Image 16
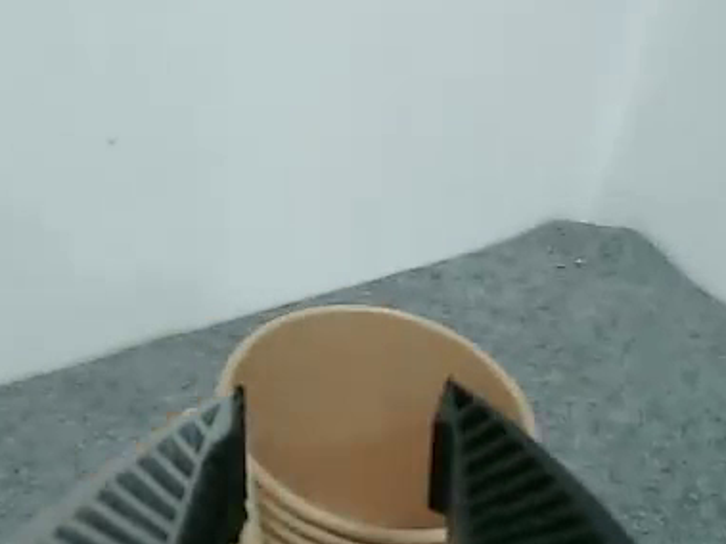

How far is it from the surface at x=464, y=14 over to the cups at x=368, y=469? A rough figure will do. About 13 in.
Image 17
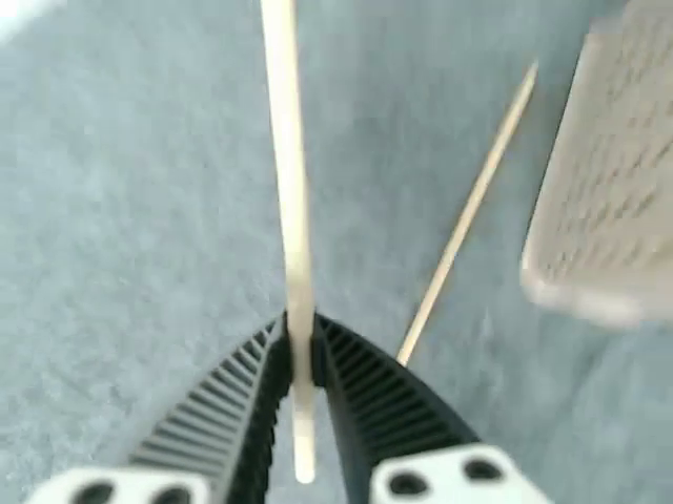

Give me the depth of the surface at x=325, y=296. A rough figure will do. About 11 in.
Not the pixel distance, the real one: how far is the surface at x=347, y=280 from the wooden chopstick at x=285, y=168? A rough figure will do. About 7 in.
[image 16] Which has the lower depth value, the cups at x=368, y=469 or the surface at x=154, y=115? The cups at x=368, y=469.
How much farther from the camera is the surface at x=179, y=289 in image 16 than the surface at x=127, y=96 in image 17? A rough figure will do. 7 in.
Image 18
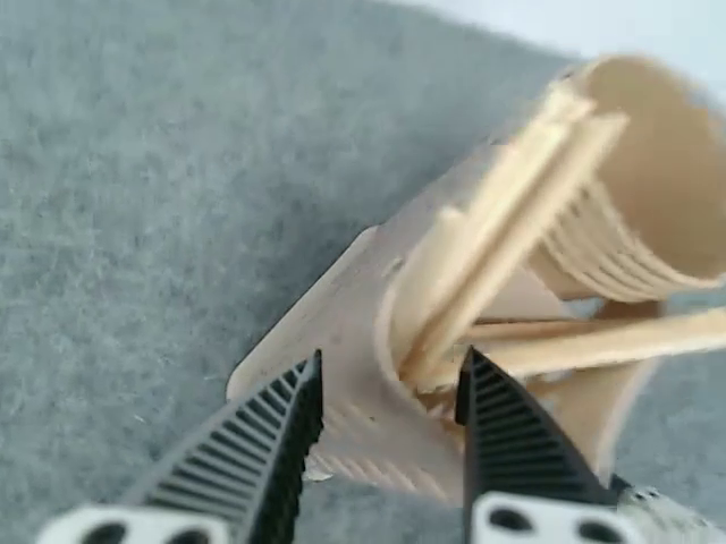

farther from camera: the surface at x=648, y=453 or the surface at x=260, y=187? The surface at x=648, y=453.
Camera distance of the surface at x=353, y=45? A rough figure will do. About 14 in.
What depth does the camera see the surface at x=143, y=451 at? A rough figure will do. About 9 in.
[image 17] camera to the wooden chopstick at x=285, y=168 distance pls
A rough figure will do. About 4 in.
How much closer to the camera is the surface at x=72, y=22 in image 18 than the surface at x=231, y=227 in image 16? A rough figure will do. 8 in.
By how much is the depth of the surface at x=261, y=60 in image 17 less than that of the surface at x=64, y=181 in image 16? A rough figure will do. 5 in.
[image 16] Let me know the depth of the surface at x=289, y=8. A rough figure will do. About 17 in.
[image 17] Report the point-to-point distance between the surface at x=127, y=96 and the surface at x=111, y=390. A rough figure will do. About 7 in.
